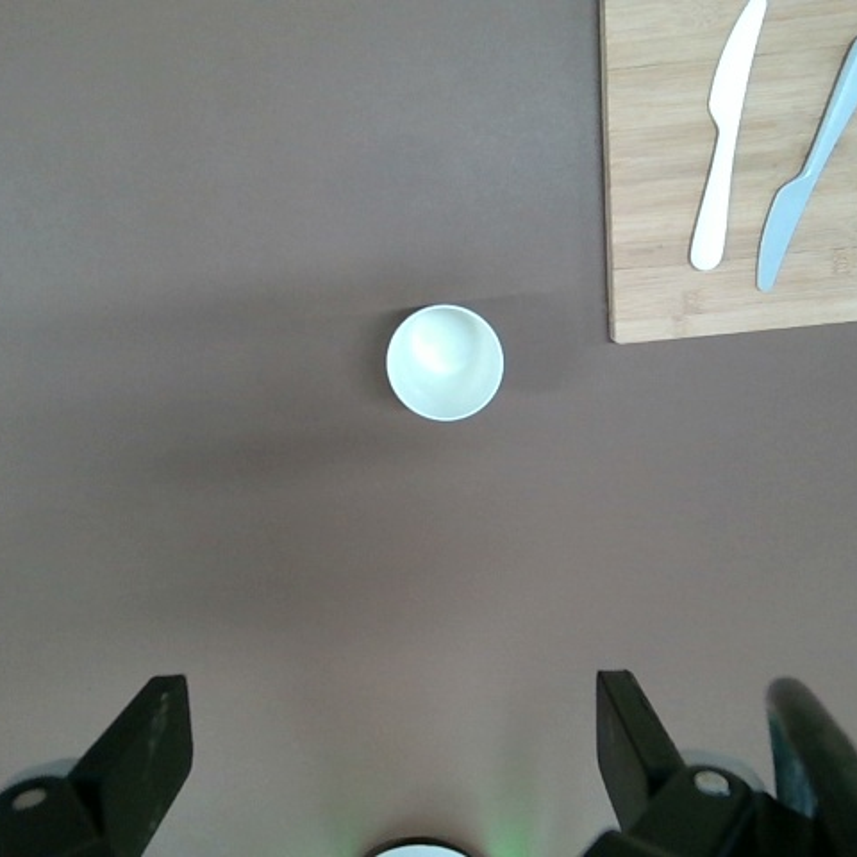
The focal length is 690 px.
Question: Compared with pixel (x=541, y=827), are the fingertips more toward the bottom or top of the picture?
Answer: top

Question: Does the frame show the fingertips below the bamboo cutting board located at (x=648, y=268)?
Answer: yes

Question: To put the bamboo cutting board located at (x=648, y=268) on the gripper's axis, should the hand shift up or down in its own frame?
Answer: up

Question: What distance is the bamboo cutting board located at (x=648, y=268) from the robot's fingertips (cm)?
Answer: 41.1

